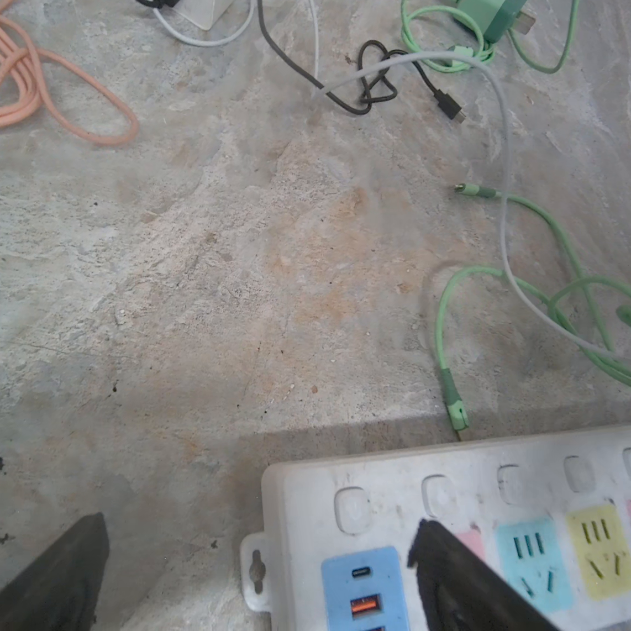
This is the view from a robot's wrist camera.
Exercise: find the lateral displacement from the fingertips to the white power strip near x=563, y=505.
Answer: 14.7cm right.
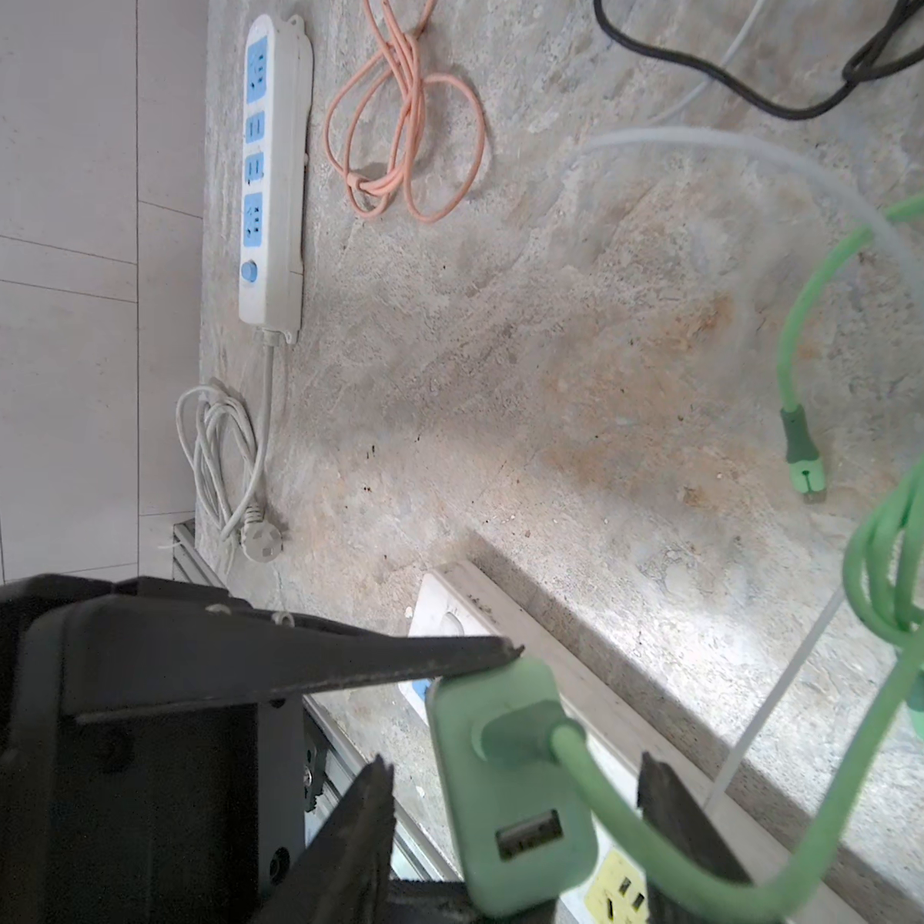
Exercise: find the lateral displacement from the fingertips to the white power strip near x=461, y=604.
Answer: 2.3cm left.
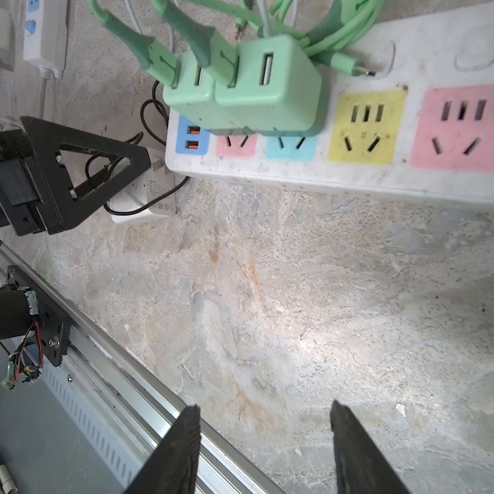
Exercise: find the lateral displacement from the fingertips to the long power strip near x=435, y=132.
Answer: 8.1cm right.
